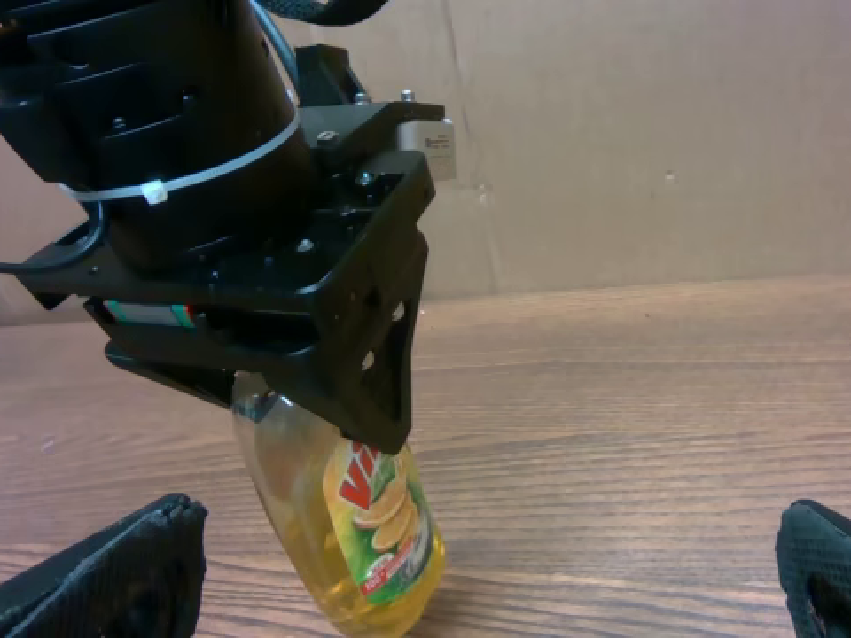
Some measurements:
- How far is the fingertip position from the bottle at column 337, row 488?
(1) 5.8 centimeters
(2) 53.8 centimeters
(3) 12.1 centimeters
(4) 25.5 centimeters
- 3
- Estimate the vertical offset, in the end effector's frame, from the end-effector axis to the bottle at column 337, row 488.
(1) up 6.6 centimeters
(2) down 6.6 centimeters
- 2
